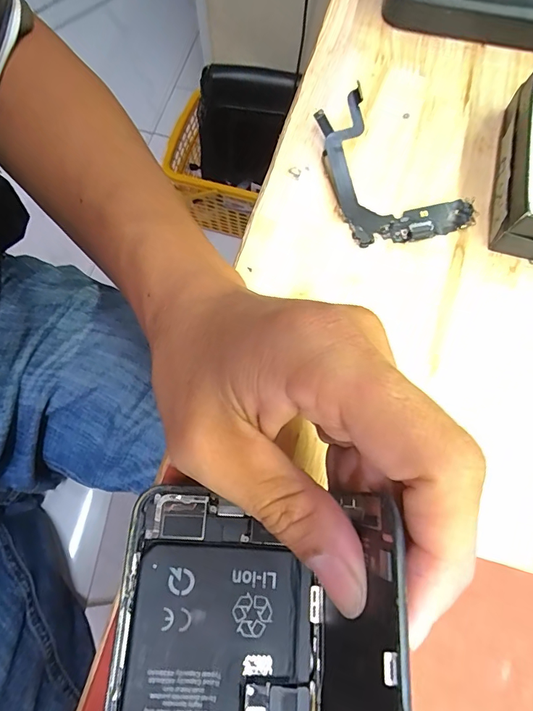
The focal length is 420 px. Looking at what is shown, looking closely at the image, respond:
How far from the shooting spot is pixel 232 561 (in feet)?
0.537

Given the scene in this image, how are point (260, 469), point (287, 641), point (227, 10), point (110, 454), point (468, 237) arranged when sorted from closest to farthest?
point (260, 469) < point (287, 641) < point (468, 237) < point (110, 454) < point (227, 10)

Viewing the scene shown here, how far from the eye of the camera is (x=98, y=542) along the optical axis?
1.524 feet

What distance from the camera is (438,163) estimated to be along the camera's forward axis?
9.47 inches

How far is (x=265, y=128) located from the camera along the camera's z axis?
0.790 m

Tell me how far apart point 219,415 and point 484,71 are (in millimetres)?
265

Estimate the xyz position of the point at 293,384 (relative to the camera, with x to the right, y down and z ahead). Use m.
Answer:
(0.007, 0.007, 0.106)

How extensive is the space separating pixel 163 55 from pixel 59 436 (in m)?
1.480

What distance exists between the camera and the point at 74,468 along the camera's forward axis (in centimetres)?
36.9

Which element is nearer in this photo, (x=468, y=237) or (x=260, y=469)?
(x=260, y=469)

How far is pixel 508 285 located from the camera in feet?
0.713

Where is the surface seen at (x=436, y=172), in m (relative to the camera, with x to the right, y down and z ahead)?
(0.095, -0.103, 0.237)

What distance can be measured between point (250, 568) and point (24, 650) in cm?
30.6

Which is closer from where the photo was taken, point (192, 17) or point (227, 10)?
point (227, 10)

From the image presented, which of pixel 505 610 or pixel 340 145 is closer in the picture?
pixel 505 610

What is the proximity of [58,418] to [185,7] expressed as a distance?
143.7 centimetres

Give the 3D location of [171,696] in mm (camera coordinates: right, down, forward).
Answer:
(-34, 121, 150)

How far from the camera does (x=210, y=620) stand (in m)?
0.157

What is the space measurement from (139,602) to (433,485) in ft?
0.413

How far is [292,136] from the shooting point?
242 millimetres

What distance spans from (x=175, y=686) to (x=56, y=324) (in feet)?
0.899

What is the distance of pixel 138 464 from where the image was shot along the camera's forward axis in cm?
33.9

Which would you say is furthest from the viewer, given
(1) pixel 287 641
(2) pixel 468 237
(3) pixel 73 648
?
(3) pixel 73 648
